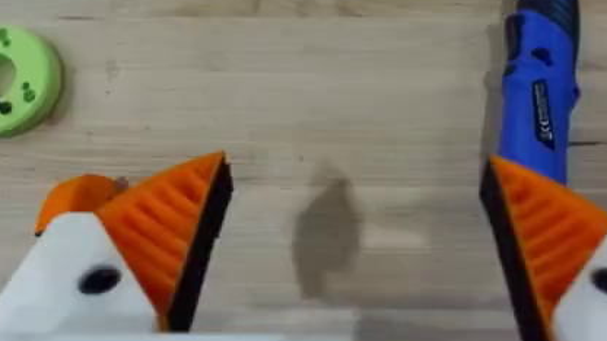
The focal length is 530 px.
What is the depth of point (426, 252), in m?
0.399
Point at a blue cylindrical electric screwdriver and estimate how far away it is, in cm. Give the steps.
Location: (537, 85)
Edges: (507, 64), (574, 67)
Apparent span = √((574 - 507)² + (67 - 64)²) = 67 px
Real span ≈ 4.7 cm
Distance from the camera = focal length × real span / apparent span = 530 × 4.7 / 67 = 37.2 cm
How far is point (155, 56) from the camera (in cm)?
43.2
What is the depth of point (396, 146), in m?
0.414
